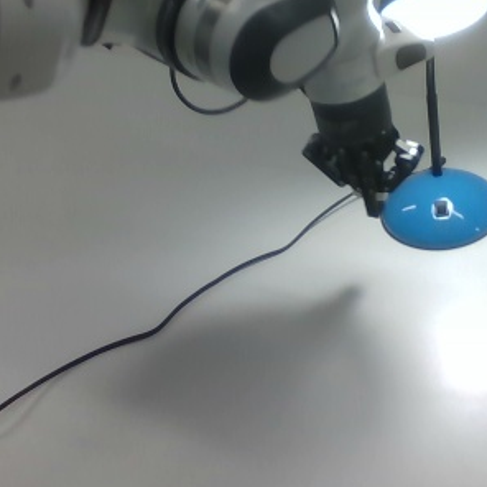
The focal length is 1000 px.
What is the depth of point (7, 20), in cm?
61.2
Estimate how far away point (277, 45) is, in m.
0.79
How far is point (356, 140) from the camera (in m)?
0.95
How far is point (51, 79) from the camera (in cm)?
66.1
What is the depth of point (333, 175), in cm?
102.6
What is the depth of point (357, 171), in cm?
100.9
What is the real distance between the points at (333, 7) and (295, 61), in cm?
6.0
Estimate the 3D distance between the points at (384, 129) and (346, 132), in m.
0.04
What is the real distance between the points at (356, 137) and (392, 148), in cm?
4.6
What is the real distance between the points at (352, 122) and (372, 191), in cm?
11.4
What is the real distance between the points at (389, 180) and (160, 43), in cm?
28.0
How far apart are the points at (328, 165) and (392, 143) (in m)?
0.09
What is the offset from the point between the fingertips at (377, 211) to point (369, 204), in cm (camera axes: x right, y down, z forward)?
-0.9, -0.8, -1.9
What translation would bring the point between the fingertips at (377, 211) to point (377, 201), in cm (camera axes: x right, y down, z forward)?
-0.1, -1.2, -2.2
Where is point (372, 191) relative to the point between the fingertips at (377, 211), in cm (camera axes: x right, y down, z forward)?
-0.6, -2.3, -3.8
